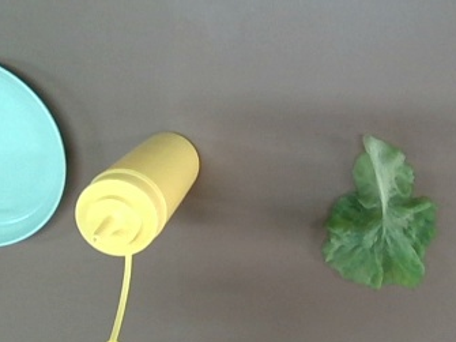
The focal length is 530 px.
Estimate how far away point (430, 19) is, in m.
0.495
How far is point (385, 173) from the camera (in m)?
0.520
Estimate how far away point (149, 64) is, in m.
0.516
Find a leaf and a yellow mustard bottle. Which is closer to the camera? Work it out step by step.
Leaf: at (379, 226), depth ≈ 54.4 cm
Yellow mustard bottle: at (128, 203), depth ≈ 38.4 cm
Compare the depths: 38.4 < 54.4
Closer: yellow mustard bottle
